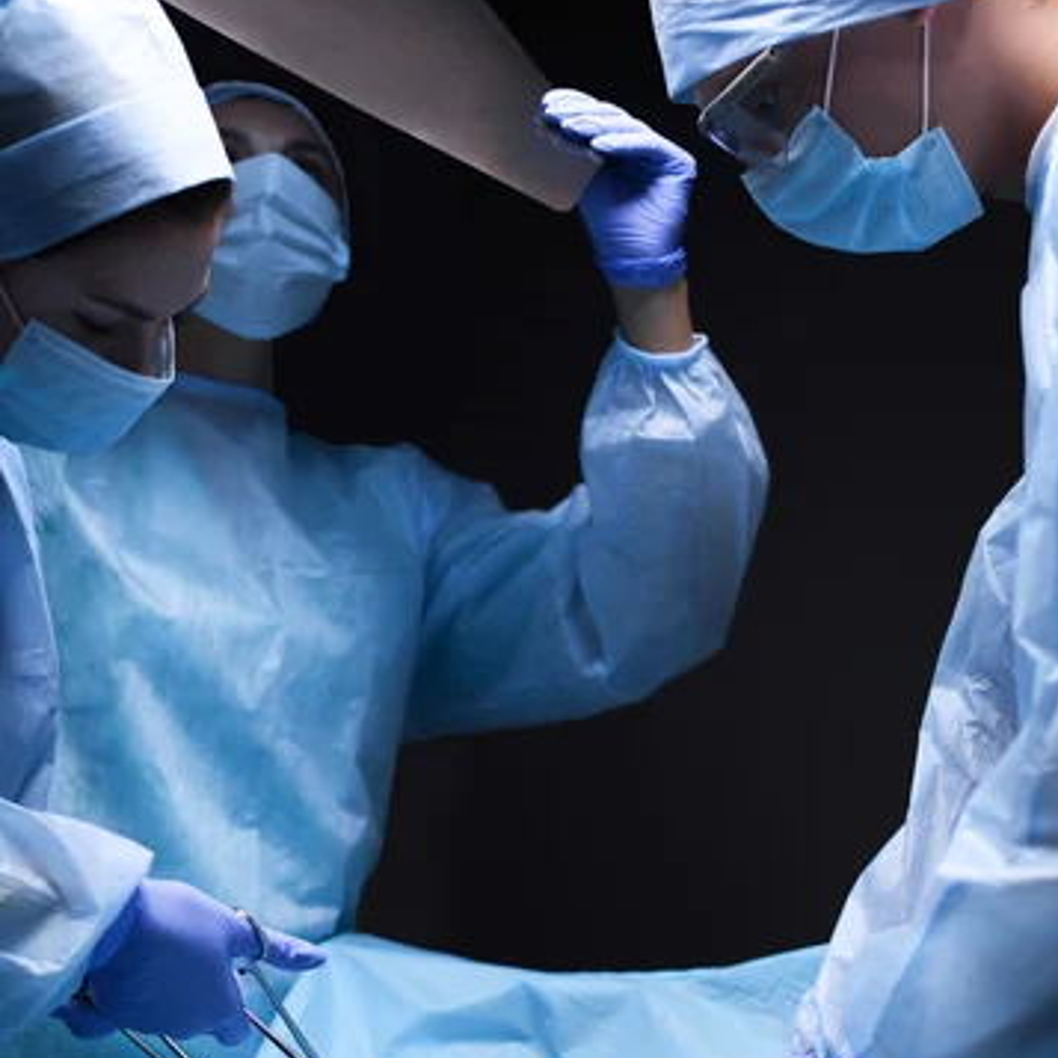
closer to camera (the surface at (351, 742) vs the blue latex glove at (176, 967)):
blue latex glove at (176, 967)
direct distance the eyeglasses at (748, 111)–the blue latex glove at (176, 967) (feet):
1.8
distant one of the surface at (241, 804), the surgical mask at (866, 185):
surface at (241, 804)
